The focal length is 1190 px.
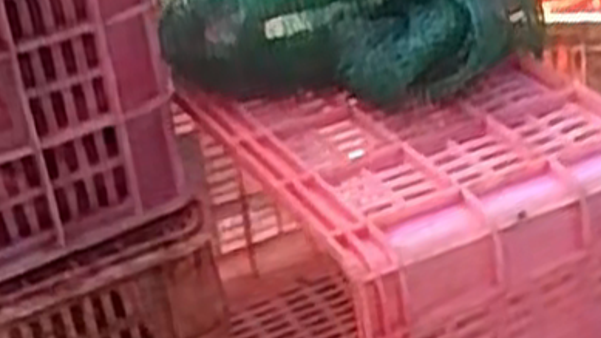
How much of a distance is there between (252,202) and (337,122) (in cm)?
36.9

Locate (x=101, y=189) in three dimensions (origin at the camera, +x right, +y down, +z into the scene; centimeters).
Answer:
(-15.8, 1.6, 96.0)

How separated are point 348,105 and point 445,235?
0.615ft

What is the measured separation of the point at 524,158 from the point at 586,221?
8.0cm

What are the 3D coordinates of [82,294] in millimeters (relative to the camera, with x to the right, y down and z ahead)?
(-170, 98, 944)

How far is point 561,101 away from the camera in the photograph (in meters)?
0.97

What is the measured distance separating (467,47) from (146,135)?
263 mm

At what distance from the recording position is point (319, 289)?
135.0cm

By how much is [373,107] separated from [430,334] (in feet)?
0.72

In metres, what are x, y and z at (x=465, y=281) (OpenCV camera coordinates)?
(0.117, 0.080, 0.839)

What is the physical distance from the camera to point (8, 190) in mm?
920

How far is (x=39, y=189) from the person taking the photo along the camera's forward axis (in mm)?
933

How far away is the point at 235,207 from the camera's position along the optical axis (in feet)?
4.41

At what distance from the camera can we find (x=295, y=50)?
1.10 m

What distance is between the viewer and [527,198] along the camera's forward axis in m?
0.86

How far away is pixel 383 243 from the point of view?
2.741ft

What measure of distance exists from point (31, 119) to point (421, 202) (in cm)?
29.8

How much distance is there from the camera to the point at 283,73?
44.46 inches
